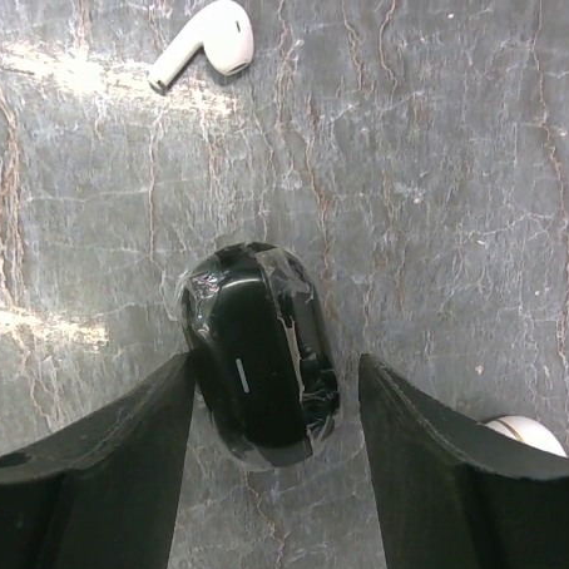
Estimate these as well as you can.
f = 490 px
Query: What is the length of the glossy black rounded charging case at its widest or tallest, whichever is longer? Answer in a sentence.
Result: The object referred to as the glossy black rounded charging case is roughly 0.063 m long.
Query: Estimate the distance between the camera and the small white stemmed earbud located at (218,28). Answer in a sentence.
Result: Measured from the camera, the small white stemmed earbud located at (218,28) is 0.131 m away.
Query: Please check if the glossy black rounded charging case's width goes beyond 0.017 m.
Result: Yes.
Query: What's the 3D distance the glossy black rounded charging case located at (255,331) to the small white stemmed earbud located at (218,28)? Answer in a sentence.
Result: The segment joining the glossy black rounded charging case located at (255,331) and the small white stemmed earbud located at (218,28) has a length of 0.082 m.
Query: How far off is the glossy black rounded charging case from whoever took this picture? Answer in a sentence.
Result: From the lens, the glossy black rounded charging case is about 0.129 m away.
